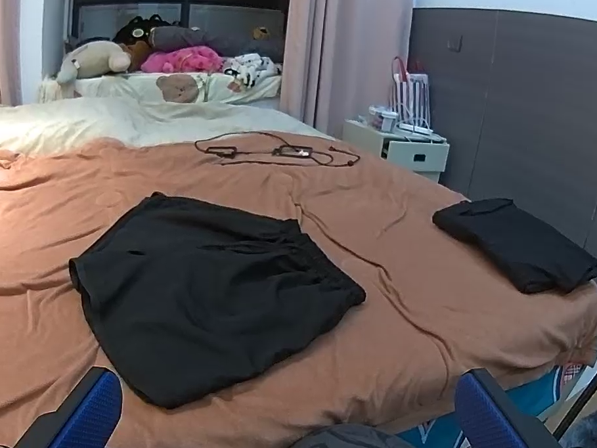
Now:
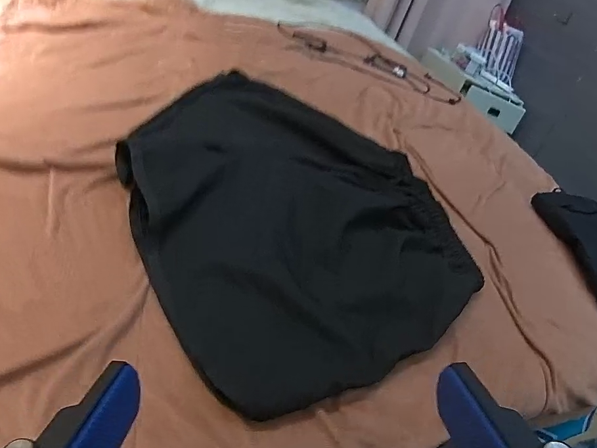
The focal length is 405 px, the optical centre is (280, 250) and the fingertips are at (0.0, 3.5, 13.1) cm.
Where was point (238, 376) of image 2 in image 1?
[154, 384]
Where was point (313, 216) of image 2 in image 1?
[207, 280]
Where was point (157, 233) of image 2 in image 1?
[99, 313]
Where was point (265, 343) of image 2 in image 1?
[171, 362]
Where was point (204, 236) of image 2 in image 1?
[131, 309]
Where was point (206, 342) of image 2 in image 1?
[133, 369]
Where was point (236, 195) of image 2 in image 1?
[152, 279]
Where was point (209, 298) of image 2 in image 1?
[135, 343]
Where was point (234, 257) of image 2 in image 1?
[150, 316]
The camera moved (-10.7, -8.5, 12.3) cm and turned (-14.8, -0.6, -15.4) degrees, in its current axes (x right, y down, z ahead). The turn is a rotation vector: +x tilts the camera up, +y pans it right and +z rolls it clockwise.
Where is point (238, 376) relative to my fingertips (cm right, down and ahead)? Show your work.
Match in image 1: (154, 384)
Lens distortion: large, but it has little effect on this depth
Without the rotation = (154, 384) rotated by (14.8, 0.6, 15.4) degrees = (147, 240)
Shift in y = 240 - 376 = -136 px
Pixels from centre = 240 - 250 = -10 px
Depth = (focal length × move down - pixels from centre × move ahead) / shift = (405 × (-8.5) - (-10) × 12.3) / (-136) = (-3442.5 - (-123)) / (-136) = -3319.5 / (-136) = 24.4 cm
Right of the camera ≈ -2.7 cm
Down from the camera ≈ 7.9 cm
From the fingertips = (right, down, depth) - fingertips = (-2.7, 7.9, 24.4) - (0.0, 3.5, 13.1) = (-2.7, 4.4, 11.3) cm
Would the fingertips close on that exact spot? no
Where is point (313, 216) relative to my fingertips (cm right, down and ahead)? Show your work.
Match in image 1: (207, 280)
Lens distortion: small
Without the rotation = (207, 280) rotated by (14.8, 0.6, 15.4) degrees = (219, 155)
Shift in x = 219 - 313 = -94 px
Pixels from centre = 219 - 280 = -61 px
Depth = (focal length × move right - pixels from centre × move ahead) / shift = (405 × (-10.7) - (-61) × 12.3) / (-94) = (-4333.5 - (-750.3)) / (-94) = -3583.2 / (-94) = 38.1 cm
Right of the camera = (x - centre x) × depth / focal length = (313 - 280) × 38.1 / 405 = 3.1 cm
Down from the camera = (y - centre y) × depth / focal length = (216 - 250) × 38.1 / 405 = -3.2 cm
From the fingertips = (right, down, depth) - fingertips = (3.1, -3.2, 38.1) - (0.0, 3.5, 13.1) = (3.1, -6.7, 25.0) cm
Would the fingertips close on that exact spot? no
